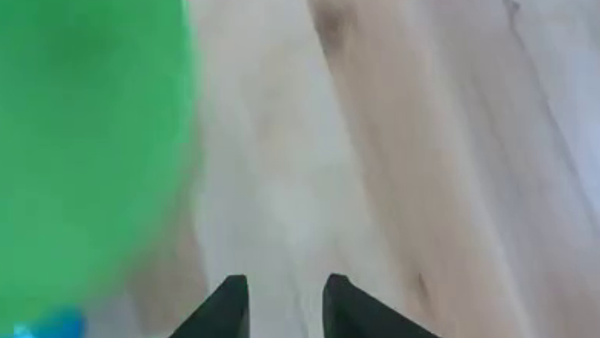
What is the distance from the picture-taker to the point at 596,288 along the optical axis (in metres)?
0.19

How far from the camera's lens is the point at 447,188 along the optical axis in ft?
0.70

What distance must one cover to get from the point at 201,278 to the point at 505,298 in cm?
13.4

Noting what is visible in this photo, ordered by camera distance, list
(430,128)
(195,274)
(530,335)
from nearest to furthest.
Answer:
(530,335)
(430,128)
(195,274)

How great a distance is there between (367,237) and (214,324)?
0.489ft

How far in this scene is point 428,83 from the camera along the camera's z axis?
223mm

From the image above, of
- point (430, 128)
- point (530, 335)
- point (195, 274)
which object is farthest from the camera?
point (195, 274)

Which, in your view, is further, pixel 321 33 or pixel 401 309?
pixel 321 33

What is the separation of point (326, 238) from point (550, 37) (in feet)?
0.39

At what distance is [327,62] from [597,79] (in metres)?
0.11

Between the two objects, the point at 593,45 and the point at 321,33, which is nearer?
the point at 593,45

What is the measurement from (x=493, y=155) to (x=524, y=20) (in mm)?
55

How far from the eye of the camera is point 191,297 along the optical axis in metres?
0.24

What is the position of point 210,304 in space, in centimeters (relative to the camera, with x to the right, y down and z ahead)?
(-1.6, 2.4, 8.7)

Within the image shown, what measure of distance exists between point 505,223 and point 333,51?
105 mm

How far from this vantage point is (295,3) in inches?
9.76

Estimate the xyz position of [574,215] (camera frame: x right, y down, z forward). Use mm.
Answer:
(102, 18, 199)

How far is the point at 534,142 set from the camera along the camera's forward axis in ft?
0.68

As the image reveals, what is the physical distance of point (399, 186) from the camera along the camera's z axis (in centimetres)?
22.0

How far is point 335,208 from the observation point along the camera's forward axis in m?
0.23

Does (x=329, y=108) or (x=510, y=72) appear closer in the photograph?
(x=510, y=72)

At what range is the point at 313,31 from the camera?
0.796ft

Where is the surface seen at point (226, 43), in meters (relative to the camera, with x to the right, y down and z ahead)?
(-0.038, -0.063, 0.256)
